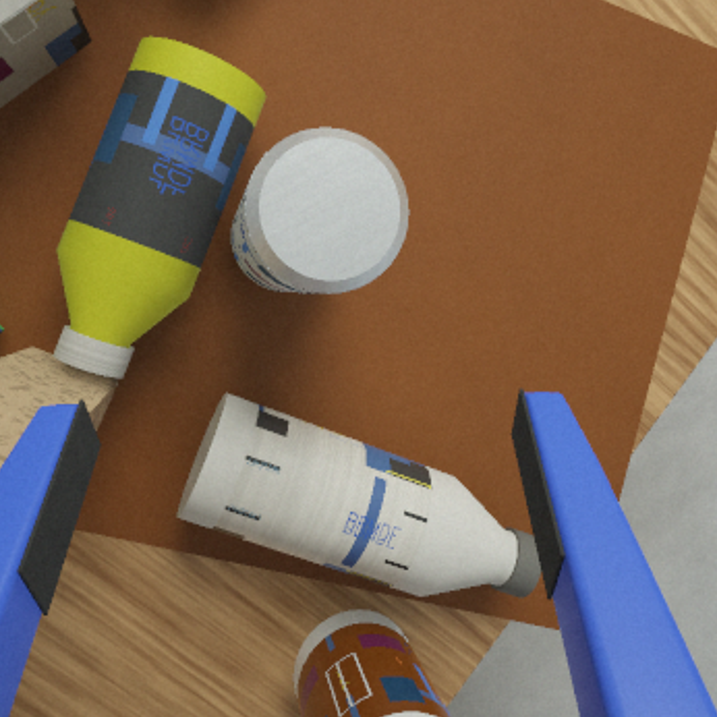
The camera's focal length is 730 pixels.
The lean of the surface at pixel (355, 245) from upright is 90°.
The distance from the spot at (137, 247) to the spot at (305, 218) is 10 centimetres.
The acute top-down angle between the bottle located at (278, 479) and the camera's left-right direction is 22°.
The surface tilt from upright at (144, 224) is 84°.
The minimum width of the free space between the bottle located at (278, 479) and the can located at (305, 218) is 5 centimetres.
